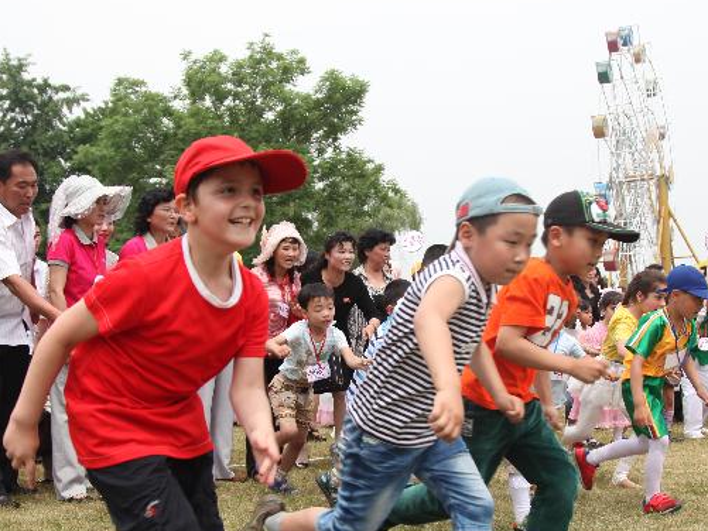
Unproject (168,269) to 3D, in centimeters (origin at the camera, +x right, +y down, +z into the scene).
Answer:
(-61, 1, 323)

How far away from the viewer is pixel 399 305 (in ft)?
12.8

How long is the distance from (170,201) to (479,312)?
425cm

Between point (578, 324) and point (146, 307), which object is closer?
point (146, 307)

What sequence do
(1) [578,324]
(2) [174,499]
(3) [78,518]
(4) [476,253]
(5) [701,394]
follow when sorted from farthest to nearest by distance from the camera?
(1) [578,324], (5) [701,394], (3) [78,518], (4) [476,253], (2) [174,499]

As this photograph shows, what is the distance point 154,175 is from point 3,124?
33.4 ft

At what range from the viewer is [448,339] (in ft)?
11.2

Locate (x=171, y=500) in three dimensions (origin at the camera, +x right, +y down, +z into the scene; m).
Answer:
(-0.60, 0.78, 3.18)

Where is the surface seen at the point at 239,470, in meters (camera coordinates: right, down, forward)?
(-1.00, 1.80, 8.47)

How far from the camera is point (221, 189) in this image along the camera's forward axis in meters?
3.25

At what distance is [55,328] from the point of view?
3.24 meters

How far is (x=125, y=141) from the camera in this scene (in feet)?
125

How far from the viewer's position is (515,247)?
3725 mm

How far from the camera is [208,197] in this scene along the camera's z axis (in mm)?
3241

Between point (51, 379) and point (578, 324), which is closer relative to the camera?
point (51, 379)

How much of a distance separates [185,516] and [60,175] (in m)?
42.9

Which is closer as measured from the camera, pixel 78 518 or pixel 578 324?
pixel 78 518

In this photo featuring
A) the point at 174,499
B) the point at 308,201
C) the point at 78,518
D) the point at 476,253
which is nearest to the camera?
the point at 174,499

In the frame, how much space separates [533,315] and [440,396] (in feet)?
4.11

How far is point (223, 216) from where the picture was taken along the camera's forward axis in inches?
127

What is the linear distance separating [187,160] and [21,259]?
13.1 feet

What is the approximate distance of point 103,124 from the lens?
39019 millimetres

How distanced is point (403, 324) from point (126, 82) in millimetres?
38275
